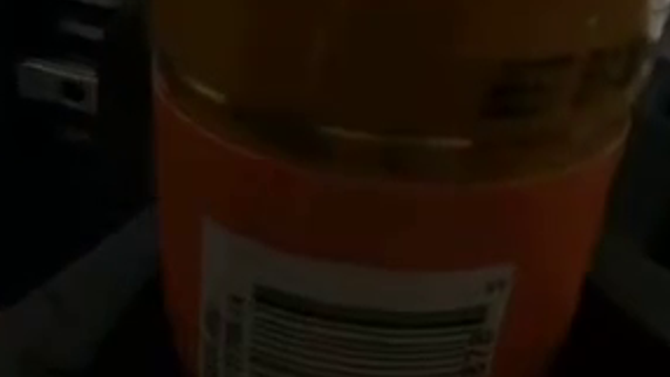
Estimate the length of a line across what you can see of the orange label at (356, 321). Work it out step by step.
True size ≈ 3.9 cm
Endpoints: (167, 296), (559, 348)
Size in the image = √((559 - 167)² + (348 - 296)²) = 395 px
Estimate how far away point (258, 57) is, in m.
0.061
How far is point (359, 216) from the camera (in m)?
0.063
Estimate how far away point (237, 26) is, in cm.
6.1
